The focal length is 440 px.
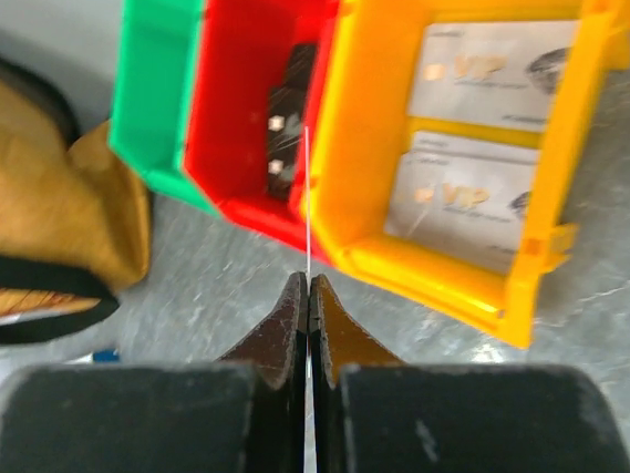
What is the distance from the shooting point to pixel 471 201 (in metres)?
0.25

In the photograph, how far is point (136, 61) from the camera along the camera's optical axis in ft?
1.23

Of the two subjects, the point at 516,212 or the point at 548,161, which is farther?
the point at 516,212

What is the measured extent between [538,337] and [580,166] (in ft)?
0.31

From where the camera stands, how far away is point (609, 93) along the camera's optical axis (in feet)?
0.69

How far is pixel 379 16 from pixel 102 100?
0.47m

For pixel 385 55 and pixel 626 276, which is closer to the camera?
pixel 626 276

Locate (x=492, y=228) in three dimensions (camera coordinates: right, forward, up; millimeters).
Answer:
(99, 243, 4)

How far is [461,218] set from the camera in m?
0.25

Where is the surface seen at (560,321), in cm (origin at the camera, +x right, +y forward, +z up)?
(13.1, 22.9, -4.5)

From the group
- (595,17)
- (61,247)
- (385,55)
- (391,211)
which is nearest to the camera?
(595,17)

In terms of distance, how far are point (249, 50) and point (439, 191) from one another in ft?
0.55

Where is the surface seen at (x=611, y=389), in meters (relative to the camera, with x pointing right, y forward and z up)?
(0.149, 0.216, -0.077)

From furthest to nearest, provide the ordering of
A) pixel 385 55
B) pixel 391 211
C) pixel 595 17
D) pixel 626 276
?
1. pixel 391 211
2. pixel 385 55
3. pixel 626 276
4. pixel 595 17

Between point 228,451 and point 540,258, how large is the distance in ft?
0.54

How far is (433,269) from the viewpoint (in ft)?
0.78

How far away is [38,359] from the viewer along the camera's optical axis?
768 mm

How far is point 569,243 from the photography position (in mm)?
215

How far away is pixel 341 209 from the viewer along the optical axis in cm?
25.0

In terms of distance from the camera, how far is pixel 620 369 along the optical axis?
213mm

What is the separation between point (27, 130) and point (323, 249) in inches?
13.06

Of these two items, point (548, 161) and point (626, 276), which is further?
point (626, 276)

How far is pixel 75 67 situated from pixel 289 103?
13.65 inches
